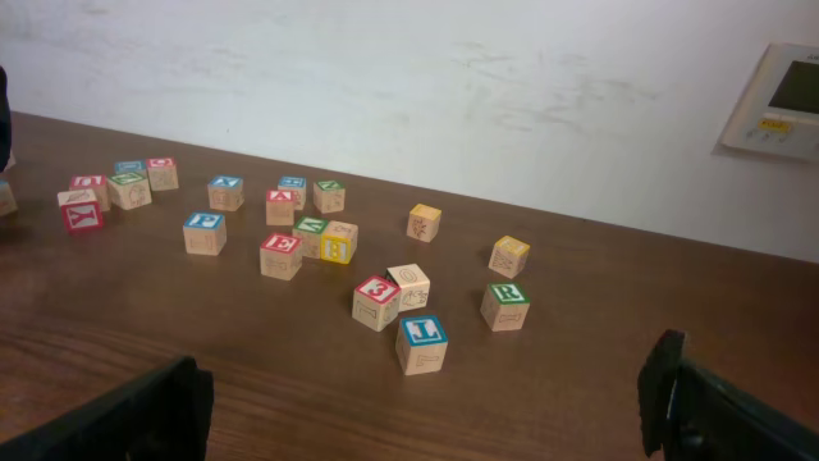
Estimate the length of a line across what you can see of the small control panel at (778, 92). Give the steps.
Real size ≈ 12.6 cm
Edge pixels: (769, 153), (787, 44)
Size in pixels = sqrt((787 - 769)^2 + (153 - 44)^2) = 110 px
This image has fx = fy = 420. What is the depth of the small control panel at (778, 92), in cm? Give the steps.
Depth = focal length * real size / size in pixels = 420 * 12.6 / 110 = 48.1 cm
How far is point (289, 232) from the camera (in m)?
0.469
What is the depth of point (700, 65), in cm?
49.2
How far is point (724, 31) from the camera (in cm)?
47.2
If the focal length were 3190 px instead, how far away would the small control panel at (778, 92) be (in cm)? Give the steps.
Depth = focal length * real size / size in pixels = 3190 * 12.6 / 110 = 365.4 cm
